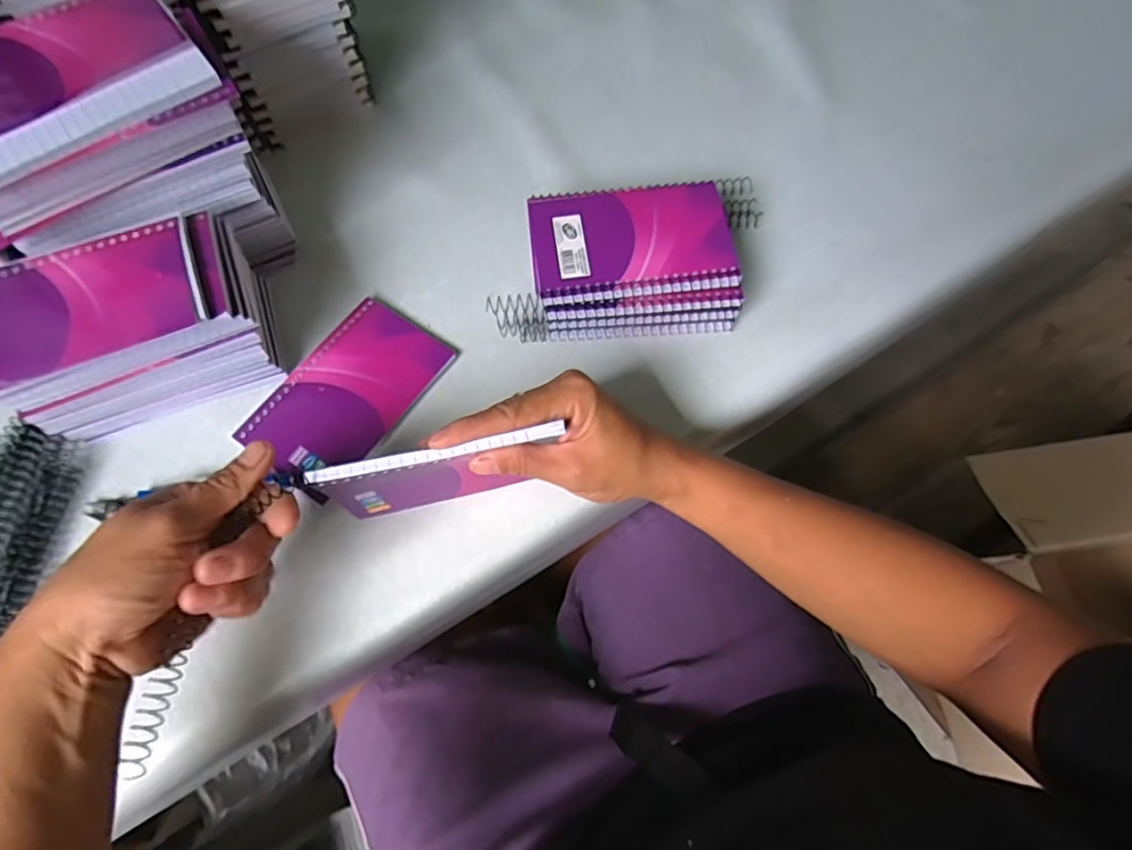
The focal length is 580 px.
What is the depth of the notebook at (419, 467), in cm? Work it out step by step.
Opposite edges: (302, 482), (567, 429)
Actual size ~ 15.1 cm
Size in pixels = sqrt((567 - 302)**2 + (482 - 429)**2) = 270 px
Depth = focal length * actual size / size in pixels = 580 * 15.1 / 270 = 32.4 cm
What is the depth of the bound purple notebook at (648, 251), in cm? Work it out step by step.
Opposite edges: (531, 253), (732, 233)
Actual size ~ 13.4 cm
Size in pixels = sqrt((732 - 531)**2 + (253 - 233)**2) = 202 px
Depth = focal length * actual size / size in pixels = 580 * 13.4 / 202 = 38.5 cm
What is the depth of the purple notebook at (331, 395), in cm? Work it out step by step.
Opposite edges: (416, 322), (277, 470)
Actual size ~ 13.5 cm
Size in pixels = sqrt((416 - 277)**2 + (470 - 322)**2) = 203 px
Depth = focal length * actual size / size in pixels = 580 * 13.5 / 203 = 38.6 cm
